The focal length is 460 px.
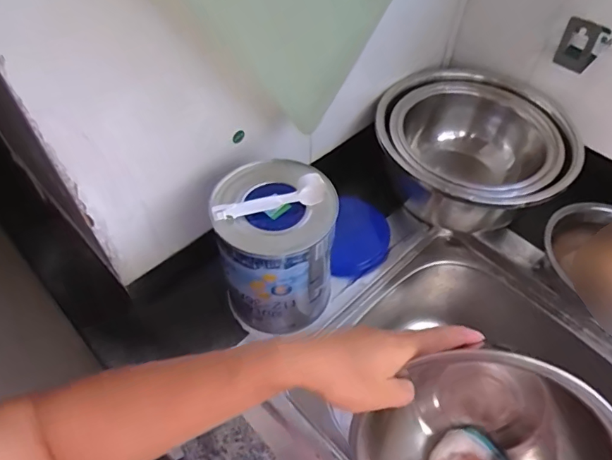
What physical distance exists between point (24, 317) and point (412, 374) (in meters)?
1.431

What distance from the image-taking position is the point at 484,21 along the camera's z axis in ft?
2.287

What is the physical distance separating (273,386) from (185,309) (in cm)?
30.2

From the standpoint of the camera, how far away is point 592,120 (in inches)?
26.35

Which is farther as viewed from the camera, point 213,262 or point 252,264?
point 213,262

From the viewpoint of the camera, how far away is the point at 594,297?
0.597 meters

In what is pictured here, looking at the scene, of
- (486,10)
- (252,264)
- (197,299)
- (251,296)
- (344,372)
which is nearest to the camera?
(344,372)

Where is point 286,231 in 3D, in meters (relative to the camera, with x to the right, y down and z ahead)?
(-0.019, 0.002, 0.446)

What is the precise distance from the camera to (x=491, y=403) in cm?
48.2

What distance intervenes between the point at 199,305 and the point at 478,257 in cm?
40.6

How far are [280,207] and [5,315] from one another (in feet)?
4.548

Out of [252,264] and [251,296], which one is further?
[251,296]

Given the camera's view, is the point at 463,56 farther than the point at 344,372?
Yes

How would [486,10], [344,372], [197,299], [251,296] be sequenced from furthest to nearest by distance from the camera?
[486,10], [197,299], [251,296], [344,372]

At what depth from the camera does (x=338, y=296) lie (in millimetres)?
606

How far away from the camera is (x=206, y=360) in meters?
0.345

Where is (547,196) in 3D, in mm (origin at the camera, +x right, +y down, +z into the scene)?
(299, -41, 575)

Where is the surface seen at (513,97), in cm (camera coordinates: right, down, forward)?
(28.3, -18.0, 63.3)

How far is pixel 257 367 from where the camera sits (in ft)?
1.080

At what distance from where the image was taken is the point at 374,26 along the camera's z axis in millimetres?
534

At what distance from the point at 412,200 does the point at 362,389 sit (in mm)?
401

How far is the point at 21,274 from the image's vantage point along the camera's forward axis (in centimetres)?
145.0

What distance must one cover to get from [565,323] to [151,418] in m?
0.535
